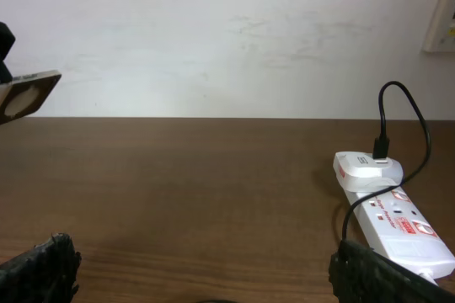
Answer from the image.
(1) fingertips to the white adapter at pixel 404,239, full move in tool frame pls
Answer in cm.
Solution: Right: 19.7 cm, down: 12.3 cm, forward: 14.0 cm
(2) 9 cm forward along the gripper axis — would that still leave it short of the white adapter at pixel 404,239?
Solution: Yes
